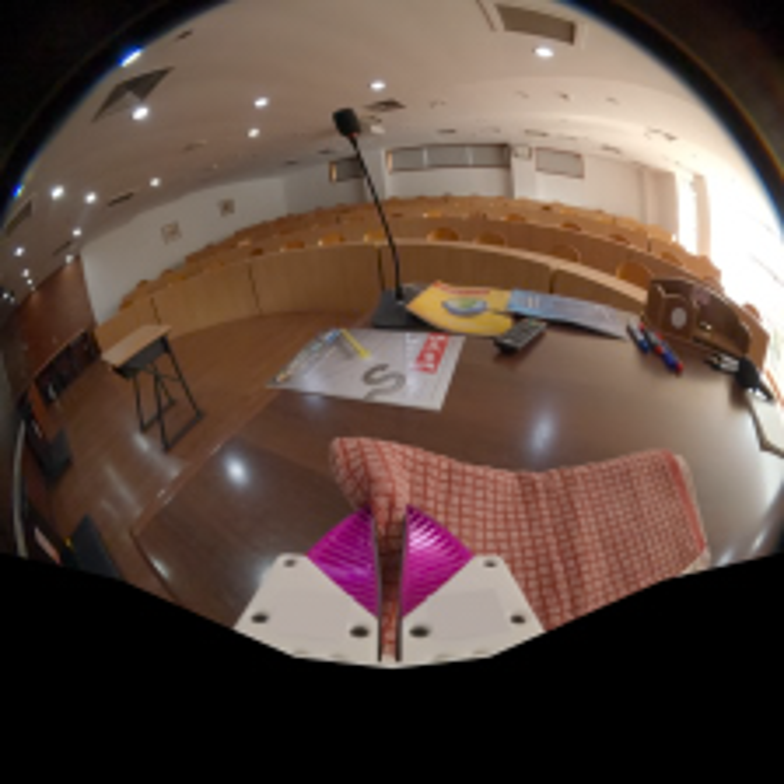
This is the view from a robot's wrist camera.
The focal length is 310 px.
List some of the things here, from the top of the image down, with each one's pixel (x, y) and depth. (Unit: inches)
black gooseneck microphone: [390, 313], 23.8 in
blue booklet: [596, 316], 22.3 in
black remote control: [526, 330], 19.7 in

